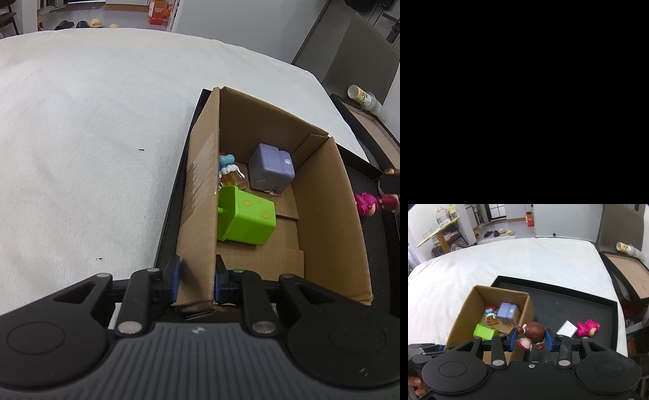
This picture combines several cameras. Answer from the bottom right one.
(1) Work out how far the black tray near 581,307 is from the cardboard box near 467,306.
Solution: 12.8 inches.
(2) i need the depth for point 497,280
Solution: 15.2 inches.
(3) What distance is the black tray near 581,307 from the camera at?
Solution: 12.7 inches.
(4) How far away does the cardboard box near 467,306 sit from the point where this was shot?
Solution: 10.2 inches.
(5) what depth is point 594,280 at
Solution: 15.1 inches.
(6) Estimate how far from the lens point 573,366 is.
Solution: 2.2 inches.
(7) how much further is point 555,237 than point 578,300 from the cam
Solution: 43.7 inches.
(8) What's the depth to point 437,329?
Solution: 12.7 inches.
